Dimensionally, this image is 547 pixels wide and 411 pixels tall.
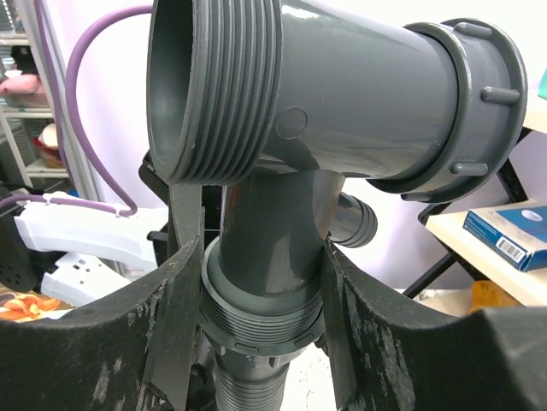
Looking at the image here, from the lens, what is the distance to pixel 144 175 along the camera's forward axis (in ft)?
1.017

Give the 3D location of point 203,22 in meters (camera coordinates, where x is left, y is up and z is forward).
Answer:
(0.015, 0.038, 0.069)

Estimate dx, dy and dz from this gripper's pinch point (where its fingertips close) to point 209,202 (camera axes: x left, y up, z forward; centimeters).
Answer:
(3.9, 2.3, 8.2)

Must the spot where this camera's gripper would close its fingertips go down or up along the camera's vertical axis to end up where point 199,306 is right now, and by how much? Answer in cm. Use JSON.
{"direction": "down", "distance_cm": 2.2}

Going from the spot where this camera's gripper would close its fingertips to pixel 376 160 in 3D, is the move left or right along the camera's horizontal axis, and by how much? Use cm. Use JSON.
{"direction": "right", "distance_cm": 3.8}

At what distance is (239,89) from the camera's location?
0.245ft

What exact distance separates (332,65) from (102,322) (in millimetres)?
78

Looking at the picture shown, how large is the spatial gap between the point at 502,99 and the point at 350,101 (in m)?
0.052

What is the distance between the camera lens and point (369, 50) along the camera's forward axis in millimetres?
87

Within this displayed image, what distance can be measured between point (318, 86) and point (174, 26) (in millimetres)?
54

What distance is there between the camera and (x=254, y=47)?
7.4 cm

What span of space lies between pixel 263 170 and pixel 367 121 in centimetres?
3.2

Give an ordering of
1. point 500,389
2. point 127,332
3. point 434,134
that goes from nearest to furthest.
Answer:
point 500,389, point 127,332, point 434,134

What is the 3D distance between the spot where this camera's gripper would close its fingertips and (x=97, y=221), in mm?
290

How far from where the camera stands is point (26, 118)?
1.986 m

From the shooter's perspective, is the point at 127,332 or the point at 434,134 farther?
the point at 434,134

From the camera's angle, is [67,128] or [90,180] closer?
[67,128]

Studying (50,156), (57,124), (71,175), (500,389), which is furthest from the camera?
(50,156)

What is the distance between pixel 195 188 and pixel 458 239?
17.58 inches

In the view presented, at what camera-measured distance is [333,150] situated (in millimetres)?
95

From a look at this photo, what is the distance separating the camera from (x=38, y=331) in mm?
45

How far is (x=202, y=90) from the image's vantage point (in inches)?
2.83

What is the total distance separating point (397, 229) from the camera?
702 mm

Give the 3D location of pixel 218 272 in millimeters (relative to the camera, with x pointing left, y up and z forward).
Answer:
(23, -26, 135)

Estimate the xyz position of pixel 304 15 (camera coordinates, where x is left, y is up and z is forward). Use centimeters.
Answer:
(-0.7, 4.6, 8.1)

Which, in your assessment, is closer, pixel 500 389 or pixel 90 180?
pixel 500 389

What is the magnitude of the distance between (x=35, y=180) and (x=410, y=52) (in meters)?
2.607
